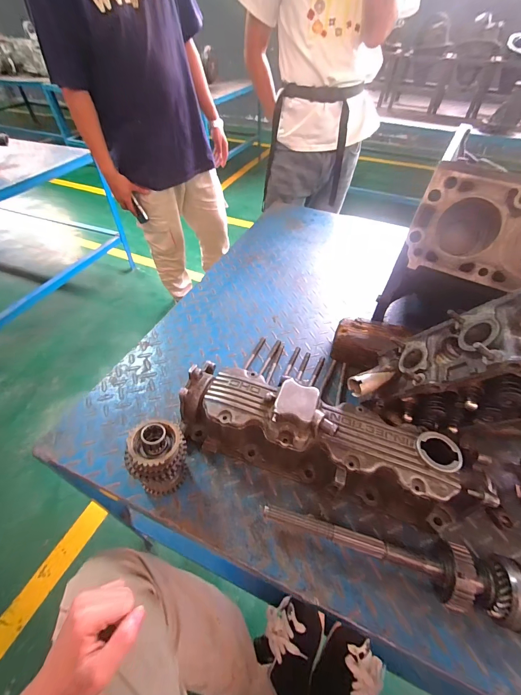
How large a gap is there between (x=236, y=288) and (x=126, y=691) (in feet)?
2.380

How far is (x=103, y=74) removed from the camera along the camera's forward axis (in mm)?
964

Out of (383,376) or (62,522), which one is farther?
(62,522)

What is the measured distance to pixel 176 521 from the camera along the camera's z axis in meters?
0.422

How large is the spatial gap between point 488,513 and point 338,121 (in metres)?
1.176

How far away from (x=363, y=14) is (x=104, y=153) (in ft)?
2.974

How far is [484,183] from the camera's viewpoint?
0.425m

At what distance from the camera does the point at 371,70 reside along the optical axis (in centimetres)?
99.3

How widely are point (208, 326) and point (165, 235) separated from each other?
2.858 ft

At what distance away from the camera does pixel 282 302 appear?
0.762m

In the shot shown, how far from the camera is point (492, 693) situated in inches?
12.78

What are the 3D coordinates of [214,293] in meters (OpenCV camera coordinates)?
(-0.117, -0.138, 0.772)

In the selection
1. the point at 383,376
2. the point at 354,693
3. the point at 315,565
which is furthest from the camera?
the point at 354,693

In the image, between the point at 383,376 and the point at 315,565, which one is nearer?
the point at 315,565

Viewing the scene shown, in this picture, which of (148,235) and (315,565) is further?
(148,235)

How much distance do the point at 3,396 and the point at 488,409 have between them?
1713 mm

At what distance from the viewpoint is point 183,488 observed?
1.466ft

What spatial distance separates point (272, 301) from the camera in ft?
2.502

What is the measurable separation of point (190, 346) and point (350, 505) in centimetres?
42.2

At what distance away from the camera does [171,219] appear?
132.6 centimetres

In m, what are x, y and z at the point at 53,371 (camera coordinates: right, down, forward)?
(-1.010, 0.115, 1.476)

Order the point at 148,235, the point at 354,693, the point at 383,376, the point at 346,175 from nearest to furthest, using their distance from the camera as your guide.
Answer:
the point at 383,376
the point at 354,693
the point at 346,175
the point at 148,235

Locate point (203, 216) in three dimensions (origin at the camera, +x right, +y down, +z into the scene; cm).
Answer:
(-26.8, -62.3, 143.3)
